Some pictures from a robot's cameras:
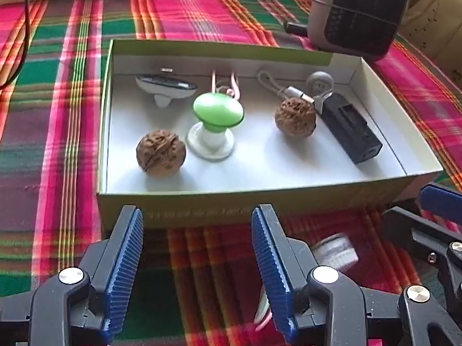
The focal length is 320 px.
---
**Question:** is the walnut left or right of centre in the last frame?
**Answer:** left

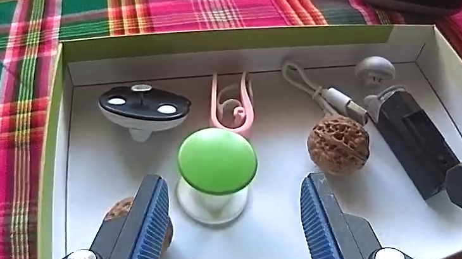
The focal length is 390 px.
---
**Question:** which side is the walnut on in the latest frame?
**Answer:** right

